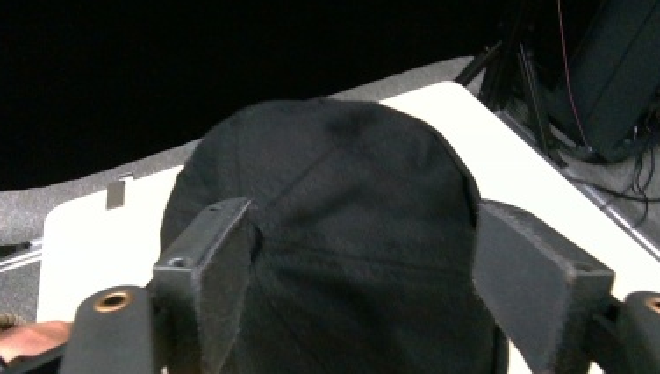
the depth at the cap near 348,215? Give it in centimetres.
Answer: Approx. 14.3 cm
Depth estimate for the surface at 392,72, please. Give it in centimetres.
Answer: Approx. 135.0 cm
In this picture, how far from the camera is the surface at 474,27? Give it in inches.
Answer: Approx. 51.6 in
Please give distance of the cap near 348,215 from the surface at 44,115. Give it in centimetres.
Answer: Approx. 115.0 cm
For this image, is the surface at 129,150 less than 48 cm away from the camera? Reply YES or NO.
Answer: NO
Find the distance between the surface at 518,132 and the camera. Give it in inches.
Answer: Approx. 55.2 in
